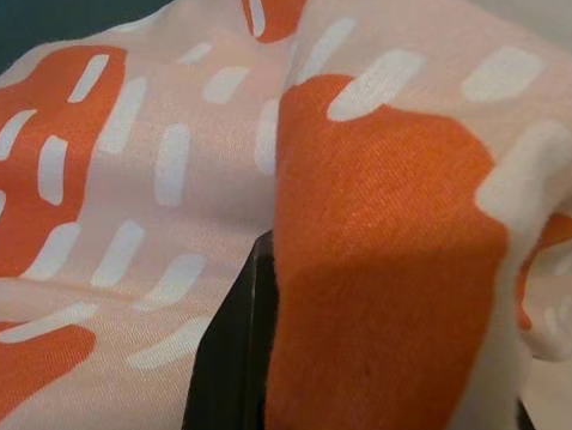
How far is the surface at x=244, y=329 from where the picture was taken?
7.1 cm

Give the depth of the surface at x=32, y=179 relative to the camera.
12.3 cm

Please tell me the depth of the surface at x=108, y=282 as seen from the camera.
11.9 cm

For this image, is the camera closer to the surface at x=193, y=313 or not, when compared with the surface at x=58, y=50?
yes

